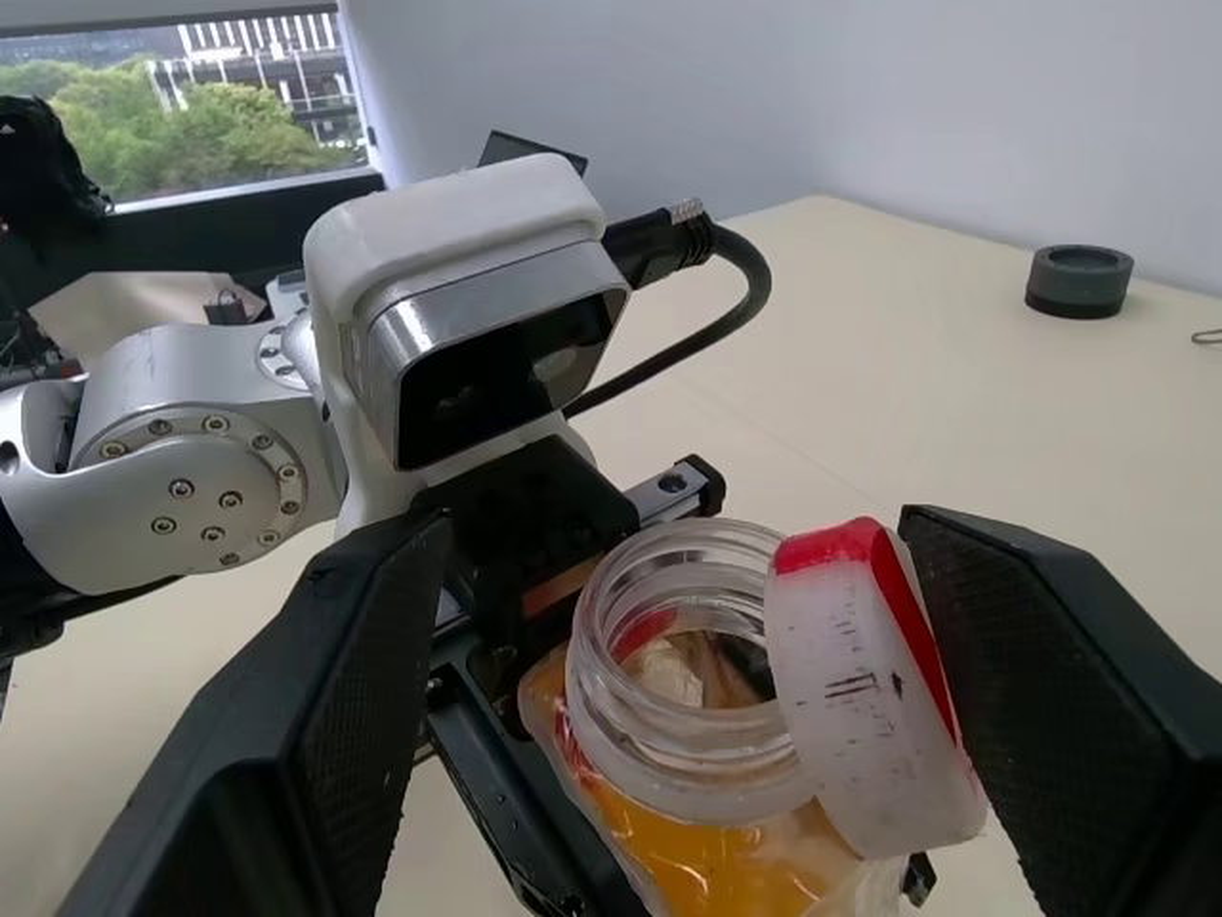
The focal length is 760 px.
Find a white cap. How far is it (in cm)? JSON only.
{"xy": [863, 696], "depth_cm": 8.4}
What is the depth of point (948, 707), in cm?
8.4
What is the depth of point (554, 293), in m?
0.117
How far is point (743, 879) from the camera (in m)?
0.102
